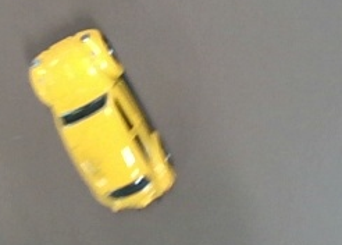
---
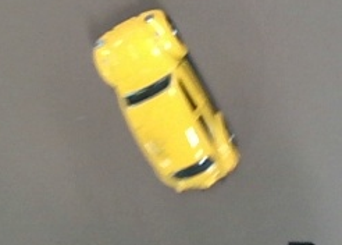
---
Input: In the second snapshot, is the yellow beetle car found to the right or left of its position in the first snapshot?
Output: right
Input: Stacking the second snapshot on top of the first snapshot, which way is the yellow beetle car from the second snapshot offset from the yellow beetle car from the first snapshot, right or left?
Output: right
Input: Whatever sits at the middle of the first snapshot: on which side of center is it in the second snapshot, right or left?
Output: right
